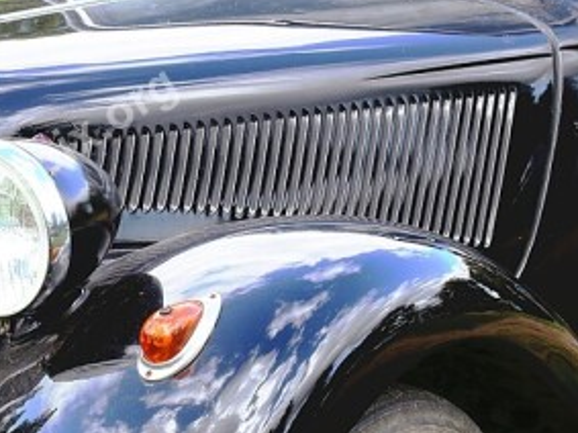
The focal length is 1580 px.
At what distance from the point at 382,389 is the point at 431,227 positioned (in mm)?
714

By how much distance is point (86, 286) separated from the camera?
2404mm

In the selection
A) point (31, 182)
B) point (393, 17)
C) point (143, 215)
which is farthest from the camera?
point (393, 17)

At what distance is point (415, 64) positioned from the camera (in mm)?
2984

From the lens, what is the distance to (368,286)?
2381mm

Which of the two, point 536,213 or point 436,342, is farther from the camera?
point 536,213

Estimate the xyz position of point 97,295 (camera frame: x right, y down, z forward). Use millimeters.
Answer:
(-292, 120, 2386)

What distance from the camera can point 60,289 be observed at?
2359 mm

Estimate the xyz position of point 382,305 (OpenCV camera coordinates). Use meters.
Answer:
(0.14, 0.13, 2.36)

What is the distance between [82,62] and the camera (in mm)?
2703

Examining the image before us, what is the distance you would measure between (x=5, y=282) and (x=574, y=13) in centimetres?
153

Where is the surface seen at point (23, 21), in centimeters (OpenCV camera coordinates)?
(-53, -39, 310)

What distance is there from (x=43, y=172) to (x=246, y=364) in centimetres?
39

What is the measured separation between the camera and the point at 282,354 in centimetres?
224

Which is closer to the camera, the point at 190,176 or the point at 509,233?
the point at 190,176

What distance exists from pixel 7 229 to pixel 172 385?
1.07 ft

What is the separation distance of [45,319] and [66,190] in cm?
24

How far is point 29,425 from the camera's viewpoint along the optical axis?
7.27 ft

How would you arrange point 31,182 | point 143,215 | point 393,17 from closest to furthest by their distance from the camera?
point 31,182, point 143,215, point 393,17

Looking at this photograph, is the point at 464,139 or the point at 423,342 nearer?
the point at 423,342

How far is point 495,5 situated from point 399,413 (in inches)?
44.5

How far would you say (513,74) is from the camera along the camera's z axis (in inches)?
123

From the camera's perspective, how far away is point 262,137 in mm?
2763
